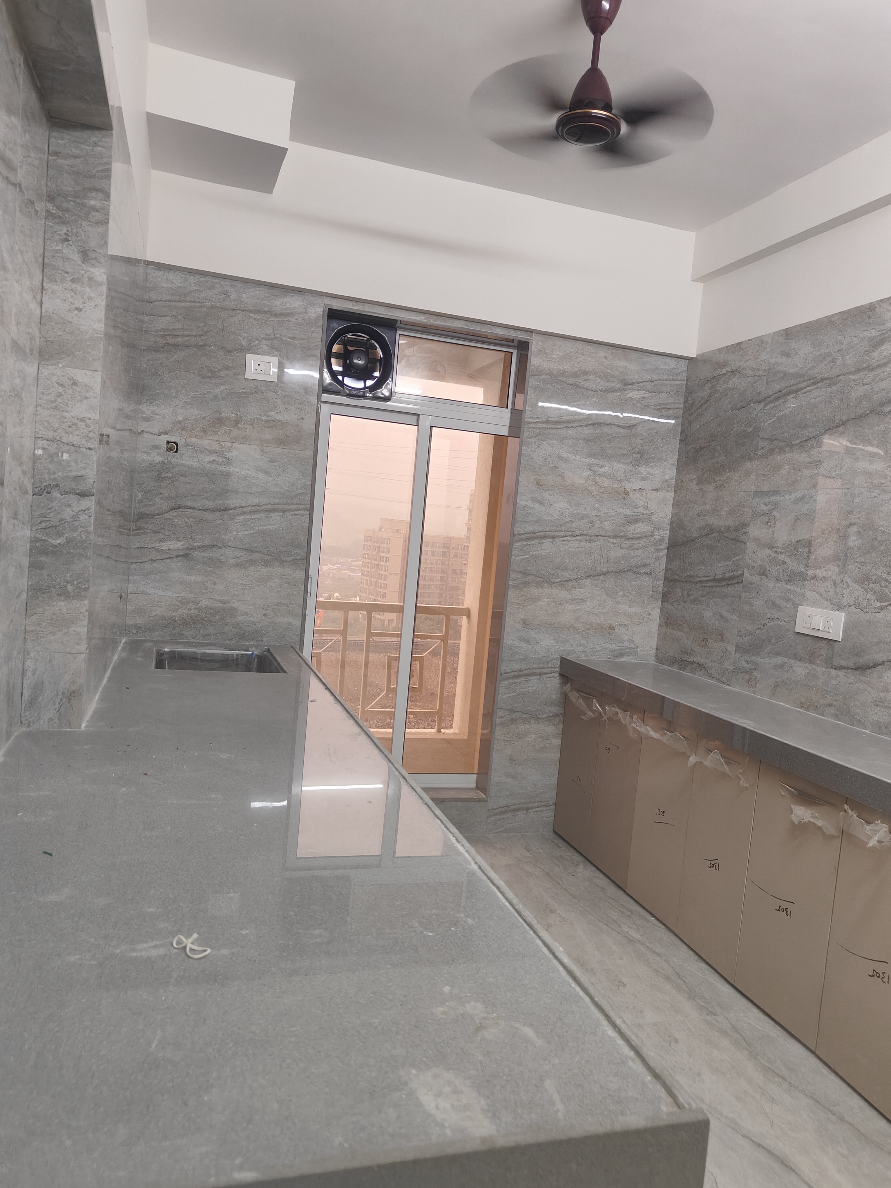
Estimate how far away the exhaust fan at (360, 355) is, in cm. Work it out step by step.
Edge pixels: (346, 313), (347, 395)
Actual size ≈ 34.3 cm
Size in pixels = √((347 - 346)² + (395 - 313)²) = 82 px
Focal length ≈ 820 px
Depth = focal length · actual size / size in pixels = 820 · 34.3 / 82 = 343.0 cm
